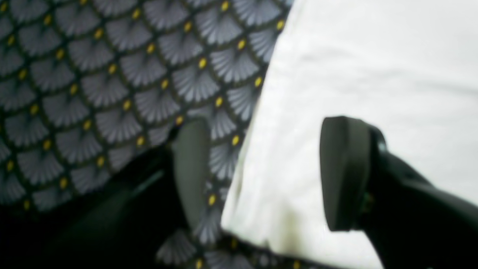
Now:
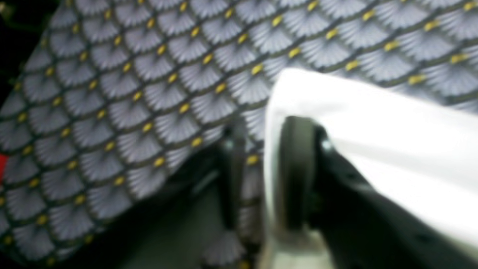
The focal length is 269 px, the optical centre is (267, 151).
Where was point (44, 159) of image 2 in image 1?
[4, 105]
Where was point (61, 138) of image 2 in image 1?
[18, 82]
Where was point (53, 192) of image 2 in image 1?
[17, 138]
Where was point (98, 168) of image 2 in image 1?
[62, 112]
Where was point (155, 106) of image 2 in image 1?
[118, 48]
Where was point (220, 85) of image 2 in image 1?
[185, 25]
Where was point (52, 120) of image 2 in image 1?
[8, 61]
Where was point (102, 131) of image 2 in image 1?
[62, 73]
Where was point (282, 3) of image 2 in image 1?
out of view
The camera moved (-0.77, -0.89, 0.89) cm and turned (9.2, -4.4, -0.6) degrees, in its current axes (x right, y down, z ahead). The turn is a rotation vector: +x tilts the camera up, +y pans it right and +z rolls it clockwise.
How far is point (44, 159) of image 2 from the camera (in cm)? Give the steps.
In image 1: (4, 105)
Lens distortion: too large to triangulate
Depth: about 19.0 cm
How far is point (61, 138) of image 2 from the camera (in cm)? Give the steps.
In image 1: (18, 82)
Lens distortion: small
Without the rotation = (18, 82) rotated by (-9.2, 4.4, 0.6) degrees = (60, 127)
Shift in y = 127 - 138 = -11 px
Pixels from centre = 127 - 151 = -24 px
Depth = (focal length * move down - pixels from centre * move ahead) / shift = (269 * (-0.89) - (-24) * 0.89) / (-11) = (-239.41 - (-21.36)) / (-11) = -218.05 / (-11) = 19.8 cm
